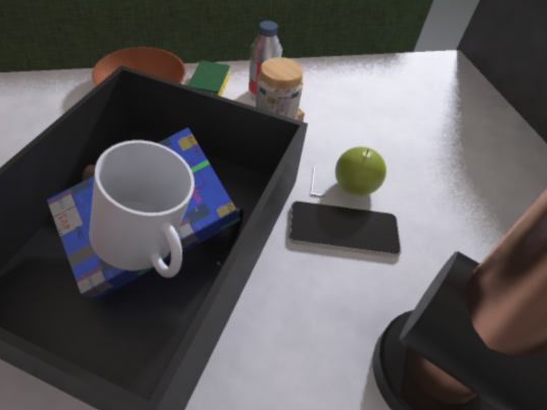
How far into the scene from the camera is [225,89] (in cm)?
80.3

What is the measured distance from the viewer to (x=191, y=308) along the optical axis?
0.505 meters

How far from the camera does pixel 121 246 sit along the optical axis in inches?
15.50

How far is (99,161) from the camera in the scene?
1.217 feet

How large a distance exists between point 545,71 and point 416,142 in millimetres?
270

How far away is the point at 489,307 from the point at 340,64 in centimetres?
68.4

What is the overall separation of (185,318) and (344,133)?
0.437 meters

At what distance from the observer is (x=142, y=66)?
80.6 centimetres

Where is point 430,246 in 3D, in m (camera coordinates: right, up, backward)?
(0.226, -0.060, -0.608)

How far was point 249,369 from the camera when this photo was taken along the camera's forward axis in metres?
0.469

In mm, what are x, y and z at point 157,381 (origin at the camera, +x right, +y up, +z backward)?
(-126, -193, -447)

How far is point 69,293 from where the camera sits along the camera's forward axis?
0.499 meters

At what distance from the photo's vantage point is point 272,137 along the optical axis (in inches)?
23.63

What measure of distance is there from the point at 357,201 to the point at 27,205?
465mm

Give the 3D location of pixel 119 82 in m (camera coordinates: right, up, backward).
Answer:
(-0.233, 0.185, -0.613)

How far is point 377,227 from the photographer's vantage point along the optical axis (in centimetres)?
61.0

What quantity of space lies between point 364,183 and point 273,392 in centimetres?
31.2
